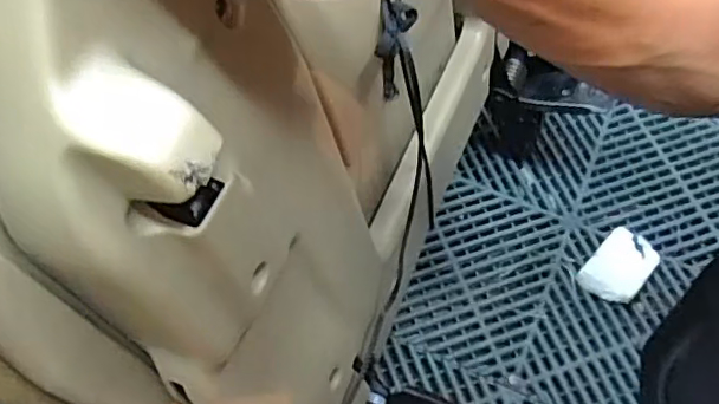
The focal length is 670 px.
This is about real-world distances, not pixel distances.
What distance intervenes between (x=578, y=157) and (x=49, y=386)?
632mm

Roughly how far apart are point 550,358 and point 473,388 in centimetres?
8.3

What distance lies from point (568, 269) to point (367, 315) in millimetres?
312

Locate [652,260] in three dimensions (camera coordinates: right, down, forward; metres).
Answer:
(0.306, 0.061, 0.700)

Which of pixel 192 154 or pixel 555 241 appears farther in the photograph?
pixel 555 241

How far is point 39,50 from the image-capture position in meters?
0.213

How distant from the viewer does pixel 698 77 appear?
1.085 feet

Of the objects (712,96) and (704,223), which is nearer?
(712,96)

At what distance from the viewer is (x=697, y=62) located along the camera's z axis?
1.061 ft

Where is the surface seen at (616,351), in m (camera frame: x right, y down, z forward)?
(0.253, 0.147, 0.659)

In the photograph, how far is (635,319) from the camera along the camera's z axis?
0.681 metres

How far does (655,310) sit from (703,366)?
0.514 metres

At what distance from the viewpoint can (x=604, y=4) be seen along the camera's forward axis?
0.288 meters

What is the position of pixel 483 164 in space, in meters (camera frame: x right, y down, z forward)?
(0.142, -0.043, 0.772)

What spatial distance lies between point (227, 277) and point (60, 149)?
0.308ft

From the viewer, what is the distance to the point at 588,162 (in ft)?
2.527

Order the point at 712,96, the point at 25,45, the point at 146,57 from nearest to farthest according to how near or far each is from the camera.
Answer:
the point at 25,45 → the point at 146,57 → the point at 712,96

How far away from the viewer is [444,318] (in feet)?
2.231

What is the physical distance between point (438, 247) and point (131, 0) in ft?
1.703

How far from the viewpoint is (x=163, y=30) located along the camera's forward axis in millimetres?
250

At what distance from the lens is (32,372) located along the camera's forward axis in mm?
288

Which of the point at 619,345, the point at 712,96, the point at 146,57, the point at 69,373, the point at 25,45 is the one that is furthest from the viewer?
the point at 619,345
